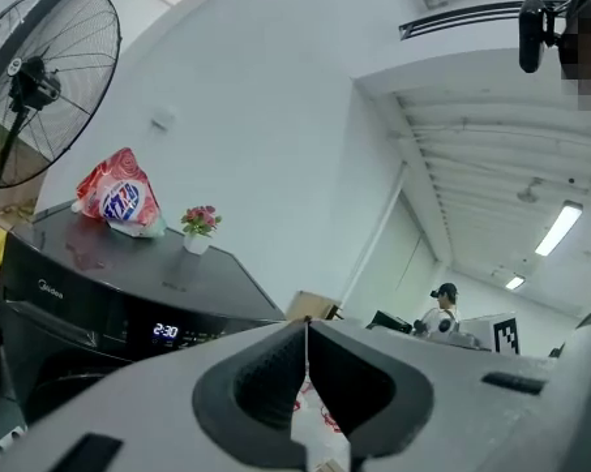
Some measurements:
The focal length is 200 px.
Operator: Estimate the distance between the camera and the lit display at (166, 330).
Robot: Approx. 29 cm.
Operator: Estimate the distance between the camera and the spot at pixel (286, 253).
Robot: Approx. 141 cm.
Operator: Please tell me the depth of the spot at pixel (321, 63) as seen from the camera.
Robot: Approx. 110 cm.
Operator: How far does the spot at pixel (316, 266) lie from the point of view of this shot?
Robot: Approx. 165 cm.
Operator: Is the spot at pixel (432, 262) less than 1000 cm out from the lens? (Y/N)
Robot: Y.
